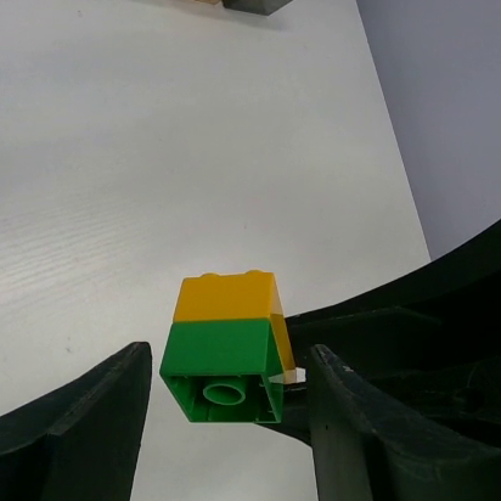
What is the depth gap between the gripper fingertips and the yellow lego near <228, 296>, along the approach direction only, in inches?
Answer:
0.6
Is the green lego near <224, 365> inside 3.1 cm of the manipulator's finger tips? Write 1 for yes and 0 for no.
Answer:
1
